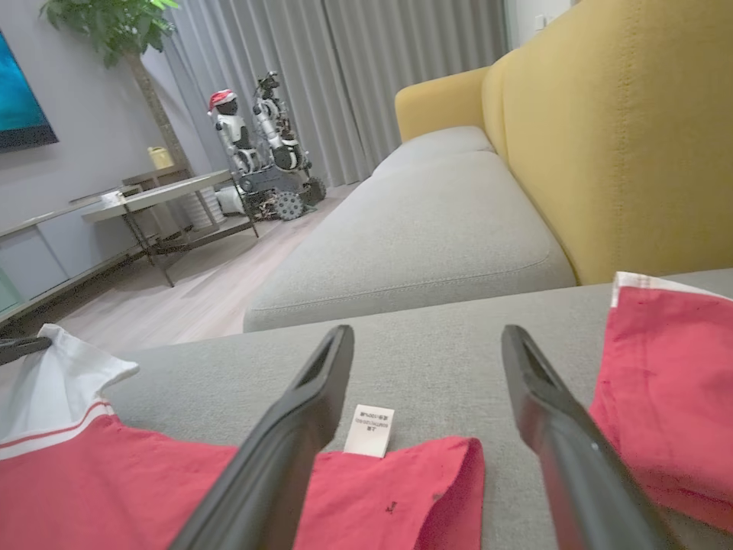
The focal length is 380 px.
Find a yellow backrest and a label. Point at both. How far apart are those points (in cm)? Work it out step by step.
Yellow backrest: pixel (696, 130), depth ≈ 39.8 cm
Label: pixel (369, 429), depth ≈ 25.9 cm
Offset across the image ≈ 43.1 cm
Depth offset = 39.8 - 25.9 = 13.9 cm
Total distance = √(offset across the image² + depth offset²) = √(43.1² + 13.9²) = 45.3 cm
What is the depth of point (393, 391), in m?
0.302
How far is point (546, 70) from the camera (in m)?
0.650
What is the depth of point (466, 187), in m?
0.934
